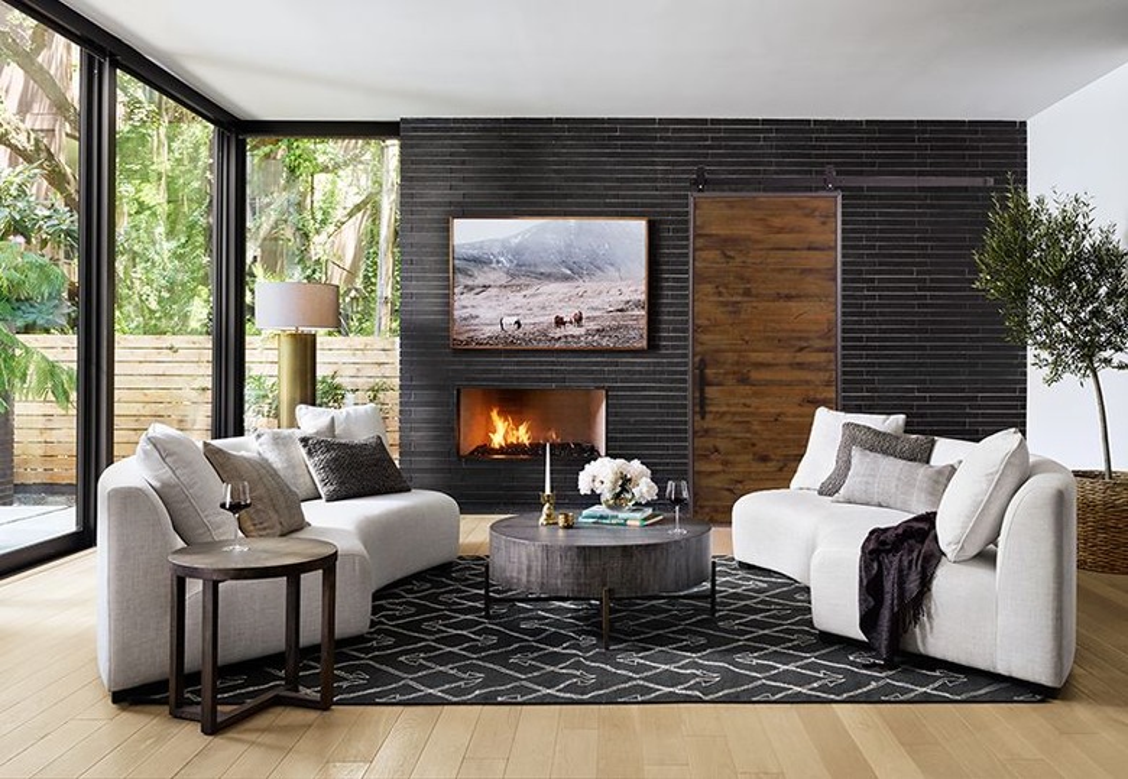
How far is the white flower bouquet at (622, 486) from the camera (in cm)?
459.0
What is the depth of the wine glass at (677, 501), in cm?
425.4
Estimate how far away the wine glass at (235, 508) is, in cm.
310.4
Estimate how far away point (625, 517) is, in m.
4.598
